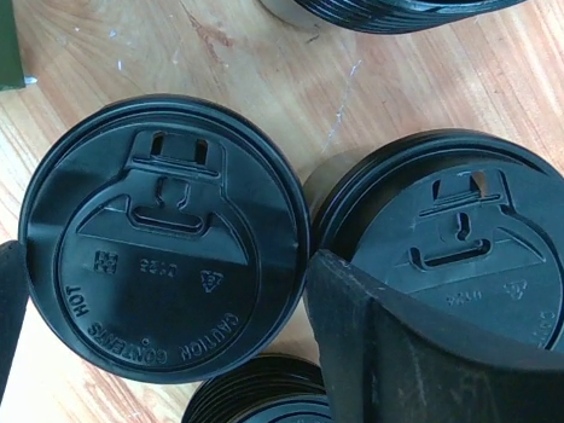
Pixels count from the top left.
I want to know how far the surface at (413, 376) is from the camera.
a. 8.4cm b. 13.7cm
a. 8.4cm
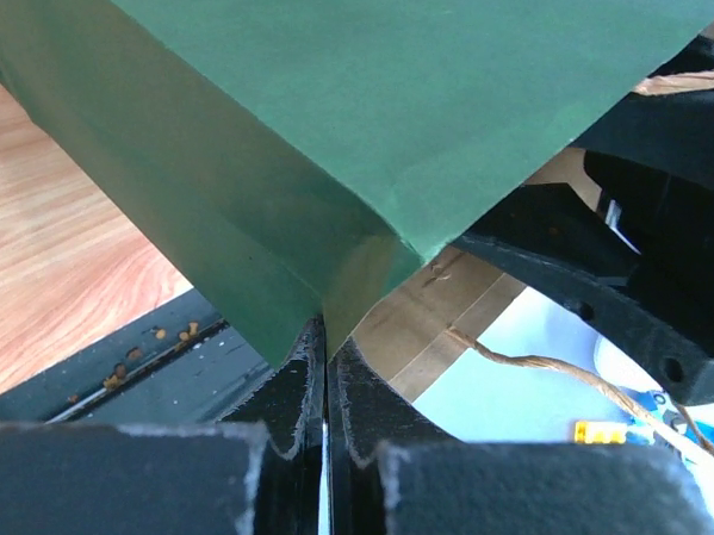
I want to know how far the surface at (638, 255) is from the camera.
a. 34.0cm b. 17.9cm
b. 17.9cm
